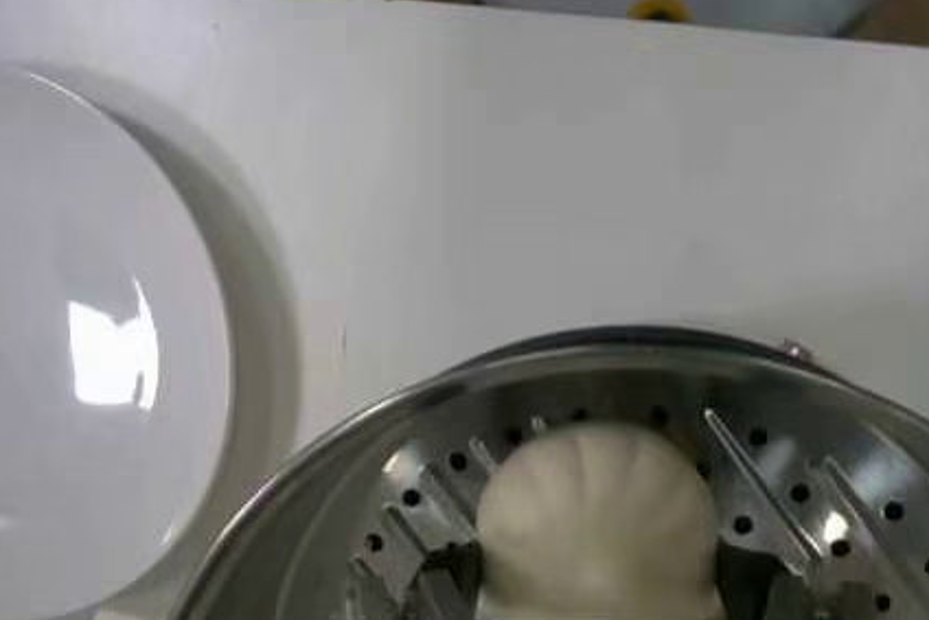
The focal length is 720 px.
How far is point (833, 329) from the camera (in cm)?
39.1
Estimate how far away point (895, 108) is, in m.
0.377
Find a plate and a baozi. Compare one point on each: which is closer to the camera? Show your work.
Plate: at (53, 467), depth ≈ 43.4 cm
Baozi: at (597, 522), depth ≈ 22.6 cm
Depths: 22.6 < 43.4
Closer: baozi
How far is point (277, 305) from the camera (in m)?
0.414
